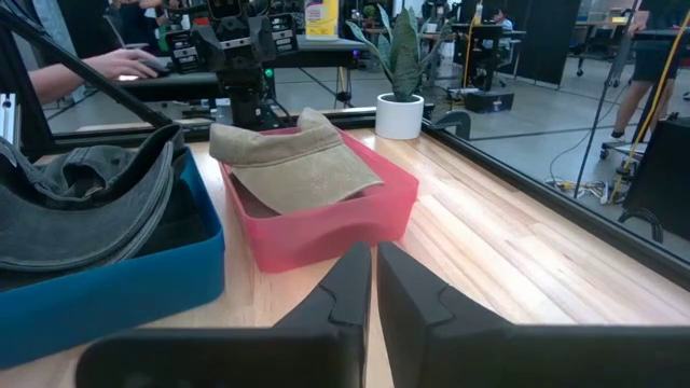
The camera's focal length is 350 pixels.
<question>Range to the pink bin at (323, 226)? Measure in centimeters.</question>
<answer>Roughly 34.2 cm</answer>
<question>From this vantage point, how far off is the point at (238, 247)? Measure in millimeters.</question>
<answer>Roughly 386 mm</answer>
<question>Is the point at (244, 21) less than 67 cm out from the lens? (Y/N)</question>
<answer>Y</answer>
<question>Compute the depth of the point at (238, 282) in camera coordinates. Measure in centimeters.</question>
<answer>Roughly 33.5 cm</answer>
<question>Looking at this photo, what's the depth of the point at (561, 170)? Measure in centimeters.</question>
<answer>Roughly 251.1 cm</answer>
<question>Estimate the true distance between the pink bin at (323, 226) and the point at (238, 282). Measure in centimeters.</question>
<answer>Roughly 9.8 cm</answer>
